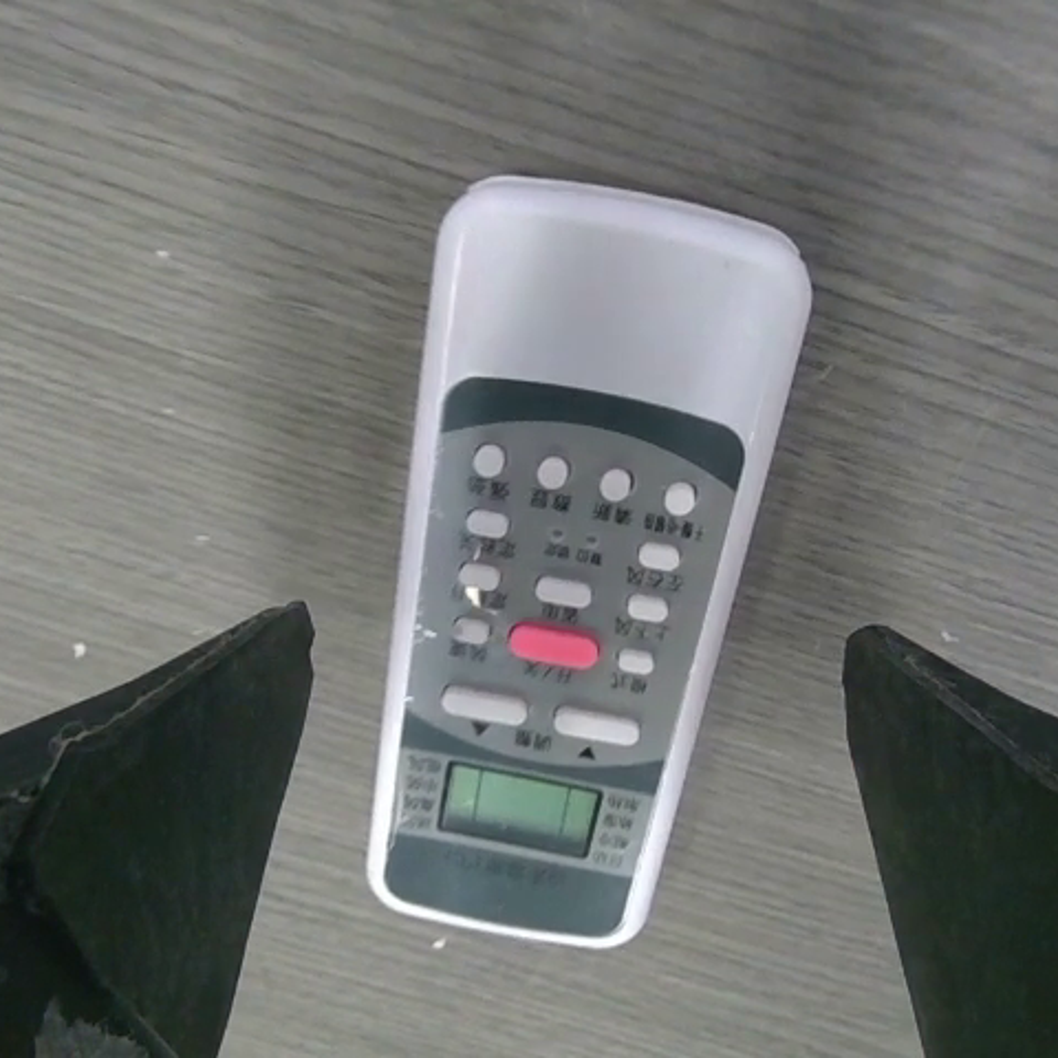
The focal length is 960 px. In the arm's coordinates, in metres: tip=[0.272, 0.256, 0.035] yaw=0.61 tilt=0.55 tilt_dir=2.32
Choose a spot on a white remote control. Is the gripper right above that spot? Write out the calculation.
White remote control: pixel (616, 329)
Where the gripper would land: (573, 632)
Error right in the image ≈ 0.006 m
Error up in the image ≈ 0.048 m
Image right, in the arm's axes = (cos(yaw), sin(yaw)) = (cos(0.61), sin(0.61)) = (0.820, 0.573)
Image up, in the arm's axes = (-sin(yaw), cos(yaw)) = (-0.573, 0.820)
Move = error right · image right + error up · image up = 0.006 · (0.820, 0.573) + 0.048 · (-0.573, 0.820) = (-0.023, 0.043) m
Goal = tip + move = (0.272, 0.256) + (-0.023, 0.043) = (0.249, 0.299) m
Length of the move = √((-0.023)² + 0.043²) = 0.049 m
Lined up (within 0.02 m)? 0.049 ≥ 0.02, so no
